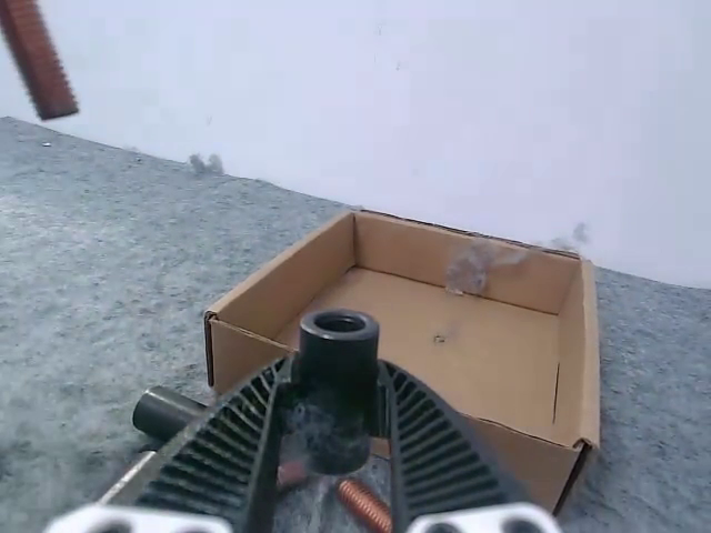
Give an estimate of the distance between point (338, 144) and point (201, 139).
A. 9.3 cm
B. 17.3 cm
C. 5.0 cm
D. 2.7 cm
B
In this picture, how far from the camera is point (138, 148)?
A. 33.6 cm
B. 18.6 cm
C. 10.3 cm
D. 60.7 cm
D
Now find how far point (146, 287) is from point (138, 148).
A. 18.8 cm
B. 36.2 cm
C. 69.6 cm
B
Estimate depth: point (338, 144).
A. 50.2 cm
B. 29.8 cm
A
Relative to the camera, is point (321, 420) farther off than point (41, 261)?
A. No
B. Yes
A
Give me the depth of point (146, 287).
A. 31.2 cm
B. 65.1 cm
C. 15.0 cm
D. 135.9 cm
A
